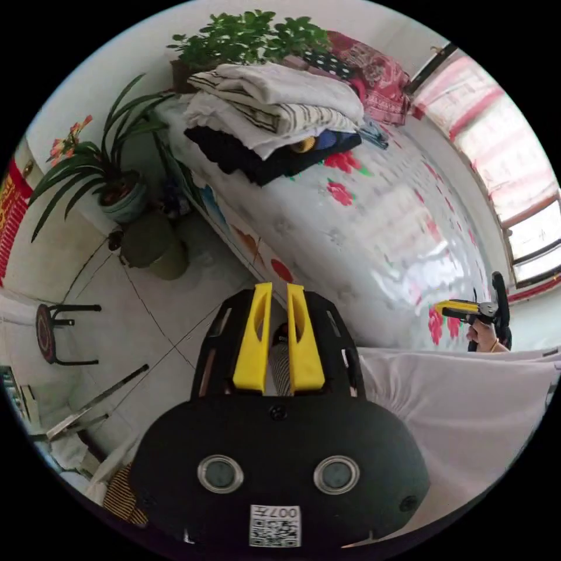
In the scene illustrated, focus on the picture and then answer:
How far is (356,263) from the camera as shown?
283mm

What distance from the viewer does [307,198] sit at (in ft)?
0.920

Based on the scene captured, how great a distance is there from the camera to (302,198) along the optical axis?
27.9cm
